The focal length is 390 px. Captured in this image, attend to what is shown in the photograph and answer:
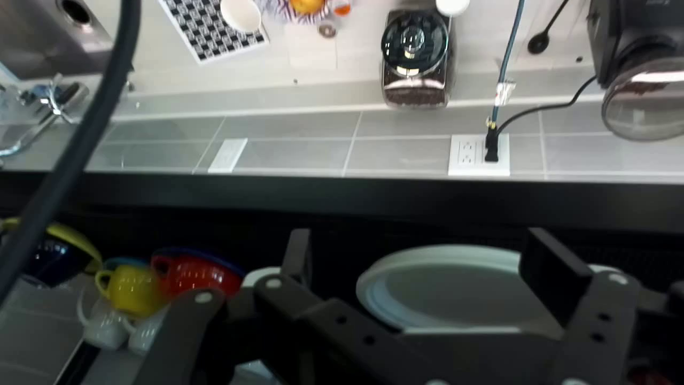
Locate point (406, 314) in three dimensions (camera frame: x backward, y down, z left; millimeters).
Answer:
(-442, 135, -71)

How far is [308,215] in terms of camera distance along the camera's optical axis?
370 millimetres

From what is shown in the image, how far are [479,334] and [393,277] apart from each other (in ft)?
0.94

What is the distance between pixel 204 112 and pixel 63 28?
0.50 metres

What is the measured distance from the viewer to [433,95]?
82.7 cm

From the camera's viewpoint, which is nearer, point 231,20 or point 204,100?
point 231,20

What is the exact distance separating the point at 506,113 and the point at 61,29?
128.1 cm

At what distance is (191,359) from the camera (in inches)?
3.34

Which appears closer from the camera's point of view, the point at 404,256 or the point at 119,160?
the point at 404,256

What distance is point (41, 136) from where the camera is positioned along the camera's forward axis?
1293mm

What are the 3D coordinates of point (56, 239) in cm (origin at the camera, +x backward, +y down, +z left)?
(-52.6, 6.0, 38.4)

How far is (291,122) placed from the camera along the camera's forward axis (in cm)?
102.7

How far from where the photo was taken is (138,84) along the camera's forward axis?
49.50 inches

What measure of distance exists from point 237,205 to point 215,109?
833mm

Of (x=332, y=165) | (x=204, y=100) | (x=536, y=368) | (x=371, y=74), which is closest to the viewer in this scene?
(x=536, y=368)

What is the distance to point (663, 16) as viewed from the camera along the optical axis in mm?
580

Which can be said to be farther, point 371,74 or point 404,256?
point 371,74

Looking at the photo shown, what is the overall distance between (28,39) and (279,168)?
99.5 cm

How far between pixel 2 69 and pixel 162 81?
670mm

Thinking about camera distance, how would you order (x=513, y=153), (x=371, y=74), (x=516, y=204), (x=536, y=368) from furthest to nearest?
(x=371, y=74), (x=513, y=153), (x=516, y=204), (x=536, y=368)

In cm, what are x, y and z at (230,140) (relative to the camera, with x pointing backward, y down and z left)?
(-102.9, -14.1, 29.7)

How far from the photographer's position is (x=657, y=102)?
0.56m

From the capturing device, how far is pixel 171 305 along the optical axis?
0.10m
